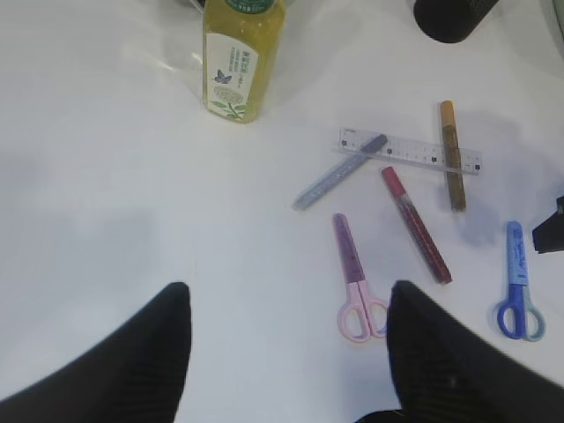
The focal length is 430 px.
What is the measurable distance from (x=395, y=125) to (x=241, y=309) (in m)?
0.26

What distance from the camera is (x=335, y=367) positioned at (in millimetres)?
390

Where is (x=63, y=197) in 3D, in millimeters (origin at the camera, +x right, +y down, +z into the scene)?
(-199, 1, 396)

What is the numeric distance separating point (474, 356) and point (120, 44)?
468mm

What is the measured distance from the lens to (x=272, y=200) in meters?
0.43

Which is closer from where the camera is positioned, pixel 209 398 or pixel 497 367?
pixel 497 367

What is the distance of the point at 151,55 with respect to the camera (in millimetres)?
458

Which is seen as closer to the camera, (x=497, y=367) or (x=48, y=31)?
(x=497, y=367)

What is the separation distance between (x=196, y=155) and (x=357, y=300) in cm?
21.0

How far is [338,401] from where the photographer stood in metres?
0.38

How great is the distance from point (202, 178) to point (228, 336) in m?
0.15

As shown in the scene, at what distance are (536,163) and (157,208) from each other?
421 millimetres

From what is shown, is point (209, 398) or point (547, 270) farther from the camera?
point (547, 270)

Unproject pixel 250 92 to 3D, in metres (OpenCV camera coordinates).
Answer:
(-0.029, -0.095, 0.393)

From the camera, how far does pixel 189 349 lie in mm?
117

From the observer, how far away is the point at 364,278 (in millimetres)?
416

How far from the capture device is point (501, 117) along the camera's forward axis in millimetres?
512

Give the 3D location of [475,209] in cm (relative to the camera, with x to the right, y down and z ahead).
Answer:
(20.6, 1.3, 46.6)

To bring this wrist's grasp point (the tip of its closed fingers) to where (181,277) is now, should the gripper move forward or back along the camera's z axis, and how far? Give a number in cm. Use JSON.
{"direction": "forward", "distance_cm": 27.1}

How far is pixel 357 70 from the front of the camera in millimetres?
498

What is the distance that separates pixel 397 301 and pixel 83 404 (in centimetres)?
7.4

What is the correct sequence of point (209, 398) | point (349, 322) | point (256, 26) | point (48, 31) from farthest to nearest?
point (48, 31) → point (349, 322) → point (209, 398) → point (256, 26)

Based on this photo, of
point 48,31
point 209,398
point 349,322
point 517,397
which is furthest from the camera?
point 48,31

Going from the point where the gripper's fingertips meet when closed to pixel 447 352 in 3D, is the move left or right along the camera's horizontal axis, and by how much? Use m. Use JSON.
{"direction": "right", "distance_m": 0.029}

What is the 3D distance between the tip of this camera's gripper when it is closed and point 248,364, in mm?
283

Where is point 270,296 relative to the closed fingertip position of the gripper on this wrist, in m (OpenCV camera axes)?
(-0.013, 0.060, 0.279)

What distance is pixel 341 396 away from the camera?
1.257ft
